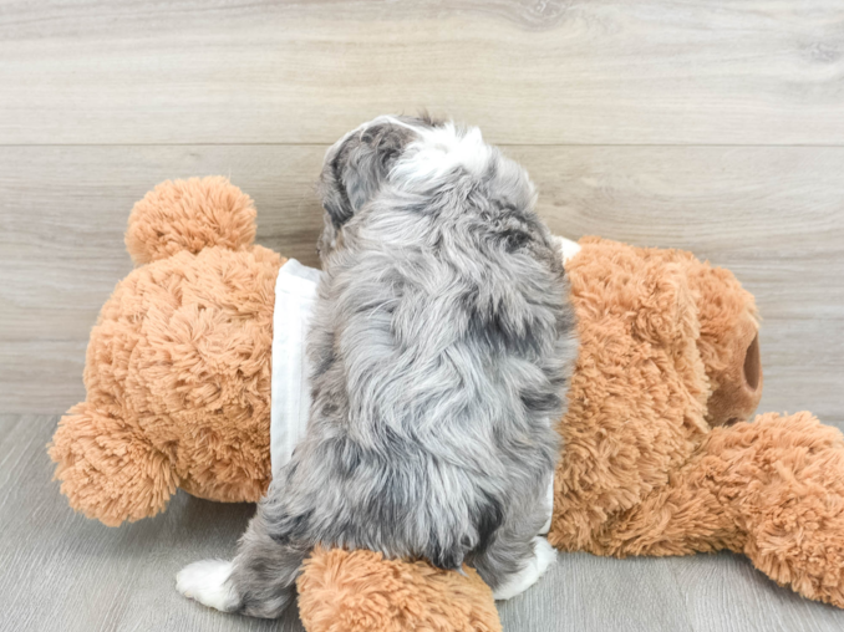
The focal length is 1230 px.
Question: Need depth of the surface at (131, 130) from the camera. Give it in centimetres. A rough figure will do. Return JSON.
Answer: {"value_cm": 86}

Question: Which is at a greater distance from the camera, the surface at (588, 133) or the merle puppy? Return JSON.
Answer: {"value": "surface at (588, 133)"}

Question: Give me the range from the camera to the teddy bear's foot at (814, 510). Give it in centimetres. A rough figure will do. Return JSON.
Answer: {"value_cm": 74}

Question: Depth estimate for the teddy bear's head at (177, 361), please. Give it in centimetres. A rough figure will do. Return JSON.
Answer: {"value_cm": 75}

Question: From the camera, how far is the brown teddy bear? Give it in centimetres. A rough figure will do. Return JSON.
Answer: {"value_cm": 76}

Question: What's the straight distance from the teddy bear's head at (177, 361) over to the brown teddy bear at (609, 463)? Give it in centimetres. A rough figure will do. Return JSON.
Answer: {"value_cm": 27}

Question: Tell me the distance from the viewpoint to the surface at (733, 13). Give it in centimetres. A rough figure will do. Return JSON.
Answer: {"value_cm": 83}

